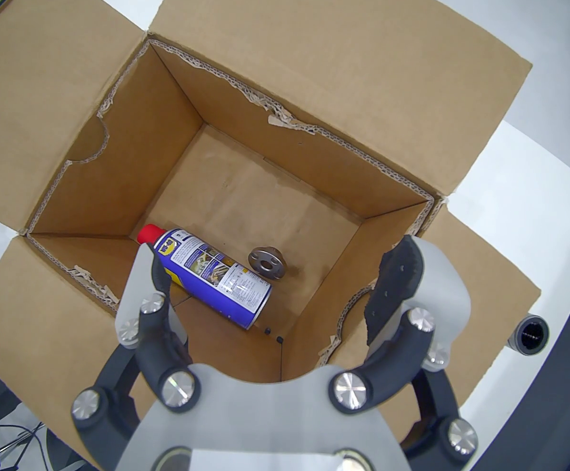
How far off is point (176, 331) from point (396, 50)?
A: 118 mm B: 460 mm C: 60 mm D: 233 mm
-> D: 233 mm
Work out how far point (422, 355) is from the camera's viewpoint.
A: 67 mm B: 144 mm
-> A: 67 mm
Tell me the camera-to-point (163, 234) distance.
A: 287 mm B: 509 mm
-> A: 287 mm
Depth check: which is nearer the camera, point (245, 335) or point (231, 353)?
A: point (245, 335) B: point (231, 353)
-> B: point (231, 353)
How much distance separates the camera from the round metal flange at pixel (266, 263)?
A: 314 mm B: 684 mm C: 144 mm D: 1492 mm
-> A: 314 mm
